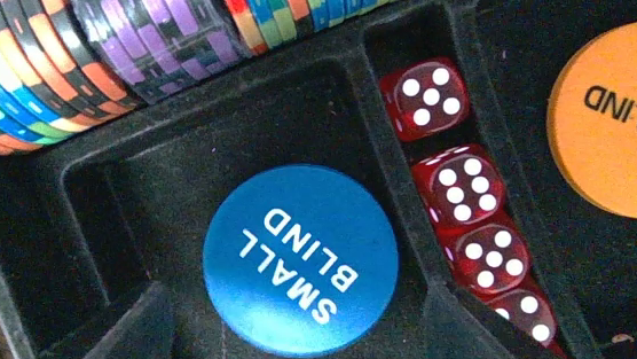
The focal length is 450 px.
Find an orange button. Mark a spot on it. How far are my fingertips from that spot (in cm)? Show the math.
Where the fingertips would meet: at (297, 308), depth ~ 9.5 cm
Orange button: at (604, 101), depth ~ 10.7 cm
Forward = object depth - fingertip depth = 10.7 - 9.5 = 1.2 cm
Right of the fingertips ~ 7.5 cm
Down from the fingertips ~ -4.5 cm
Distance = sqrt(forward**2 + right**2 + down**2) = sqrt(1.2**2 + 7.5**2 + (-4.5)**2) = 8.8 cm
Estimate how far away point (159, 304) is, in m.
0.093
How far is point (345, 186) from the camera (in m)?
0.109
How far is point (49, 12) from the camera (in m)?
0.077
